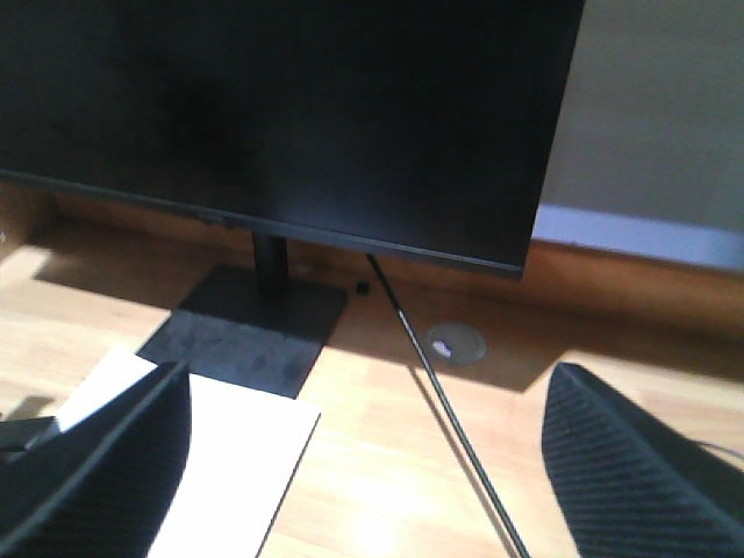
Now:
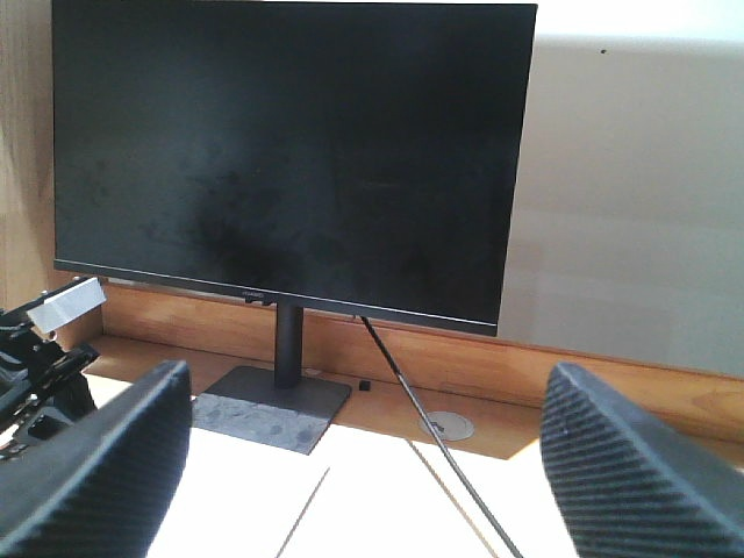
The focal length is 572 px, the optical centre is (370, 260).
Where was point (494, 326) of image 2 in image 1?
[519, 268]
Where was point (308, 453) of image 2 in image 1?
[296, 396]
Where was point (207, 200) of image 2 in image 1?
[131, 92]
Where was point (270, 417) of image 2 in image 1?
[253, 344]
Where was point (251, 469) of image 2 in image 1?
[231, 425]
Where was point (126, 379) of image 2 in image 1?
[86, 287]
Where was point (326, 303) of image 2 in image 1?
[306, 233]
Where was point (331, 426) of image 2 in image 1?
[324, 350]
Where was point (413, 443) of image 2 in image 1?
[416, 372]
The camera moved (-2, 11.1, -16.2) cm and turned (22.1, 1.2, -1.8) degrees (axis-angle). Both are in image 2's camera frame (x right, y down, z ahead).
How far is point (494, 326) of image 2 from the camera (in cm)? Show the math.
Same point in image 1: (519, 268)
Lens distortion: small
Corrected for the turn = (519, 268) rotated by (-22.1, -1.2, 1.8) degrees = (514, 506)
Disparity in y = 506 − 326 = 180 px
Pixels from centre = 506 − 260 = 246 px
Depth = (focal length × move down − pixels from centre × move ahead) ÷ disparity = (572 × 11.1 − 246 × (-16.2)) ÷ 180 = (6349.2 − (-3985.2)) ÷ 180 = 10334.4 ÷ 180 = 57.4 cm
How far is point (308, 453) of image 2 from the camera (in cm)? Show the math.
Same point in image 1: (296, 396)
Lens distortion: small
Corrected for the turn = (296, 396) rotated by (-22.1, -1.2, 1.8) degrees = (259, 665)
Disparity in y = 665 − 453 = 212 px
Pixels from centre = 665 − 260 = 405 px
Depth = (focal length × move down − pixels from centre × move ahead) ÷ disparity = (572 × 11.1 − 405 × (-16.2)) ÷ 212 = (6349.2 − (-6561)) ÷ 212 = 12910.2 ÷ 212 = 60.9 cm
